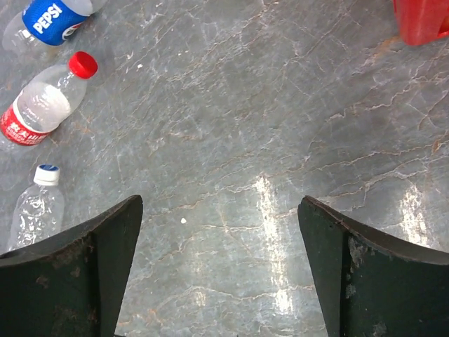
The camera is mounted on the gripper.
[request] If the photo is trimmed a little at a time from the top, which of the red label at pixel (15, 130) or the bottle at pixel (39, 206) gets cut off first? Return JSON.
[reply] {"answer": "the red label"}
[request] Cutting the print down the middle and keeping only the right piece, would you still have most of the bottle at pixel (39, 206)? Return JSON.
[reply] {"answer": "no"}
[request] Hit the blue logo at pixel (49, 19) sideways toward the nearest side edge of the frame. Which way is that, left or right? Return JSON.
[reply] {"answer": "left"}
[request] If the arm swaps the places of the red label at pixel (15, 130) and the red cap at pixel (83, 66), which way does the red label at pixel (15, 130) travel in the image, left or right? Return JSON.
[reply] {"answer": "right"}
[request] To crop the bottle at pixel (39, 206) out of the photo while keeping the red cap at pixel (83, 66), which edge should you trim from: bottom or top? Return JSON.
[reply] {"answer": "bottom"}
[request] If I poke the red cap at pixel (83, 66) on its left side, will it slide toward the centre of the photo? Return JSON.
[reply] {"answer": "yes"}
